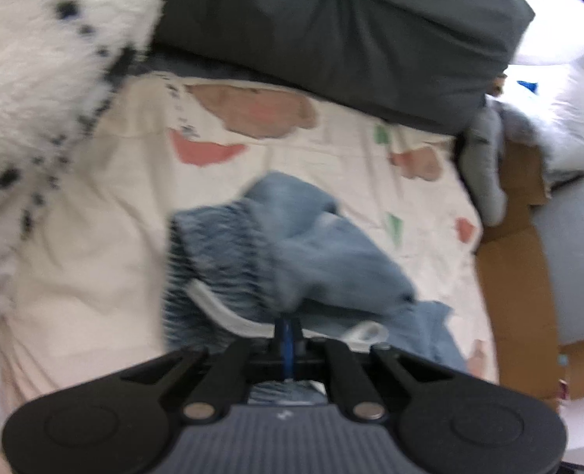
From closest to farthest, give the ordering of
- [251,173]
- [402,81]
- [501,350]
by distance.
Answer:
[251,173]
[402,81]
[501,350]

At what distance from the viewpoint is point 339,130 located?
386mm

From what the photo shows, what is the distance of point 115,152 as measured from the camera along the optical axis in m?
0.200

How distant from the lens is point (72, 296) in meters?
0.160

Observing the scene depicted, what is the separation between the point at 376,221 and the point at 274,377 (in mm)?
294

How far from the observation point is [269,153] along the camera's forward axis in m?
0.302

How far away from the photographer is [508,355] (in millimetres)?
582

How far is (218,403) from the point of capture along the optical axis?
0.058 metres

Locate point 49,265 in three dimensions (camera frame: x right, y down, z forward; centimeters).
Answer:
(-17.7, 1.8, 15.7)

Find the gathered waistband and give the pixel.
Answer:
[217, 252]

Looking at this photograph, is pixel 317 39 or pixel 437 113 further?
pixel 437 113

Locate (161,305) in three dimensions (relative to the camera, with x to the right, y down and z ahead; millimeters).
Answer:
(-96, 50, 194)

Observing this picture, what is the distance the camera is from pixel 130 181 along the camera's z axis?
0.202 meters

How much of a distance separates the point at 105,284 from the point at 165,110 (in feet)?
0.538

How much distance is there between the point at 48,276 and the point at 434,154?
599 millimetres

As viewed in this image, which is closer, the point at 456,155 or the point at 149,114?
the point at 149,114

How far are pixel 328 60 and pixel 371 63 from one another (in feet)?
0.221

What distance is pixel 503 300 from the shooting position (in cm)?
63.0
